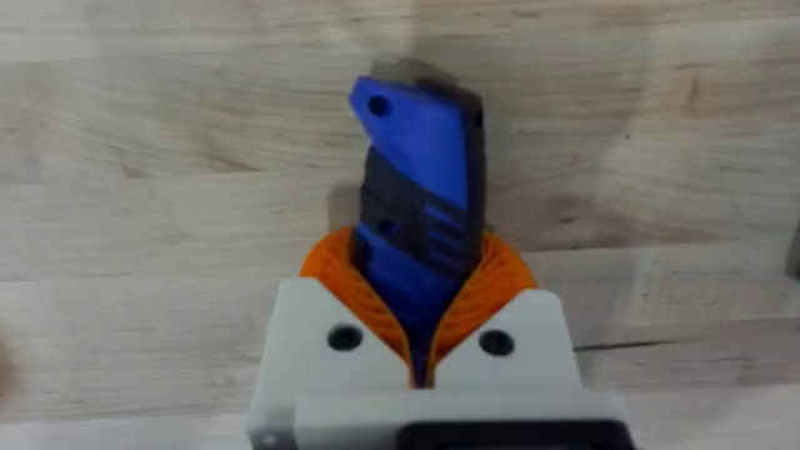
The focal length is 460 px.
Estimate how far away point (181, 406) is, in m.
0.248
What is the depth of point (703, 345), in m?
0.242
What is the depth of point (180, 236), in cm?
20.6
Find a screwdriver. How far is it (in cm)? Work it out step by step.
Position in the image: (419, 149)
Edges: (355, 233), (484, 228)
Apparent size = sqrt((484 - 355)**2 + (233 - 228)**2) = 129 px
True size ~ 5.2 cm
Distance = focal length * true size / apparent size = 460 * 5.2 / 129 = 18.5 cm
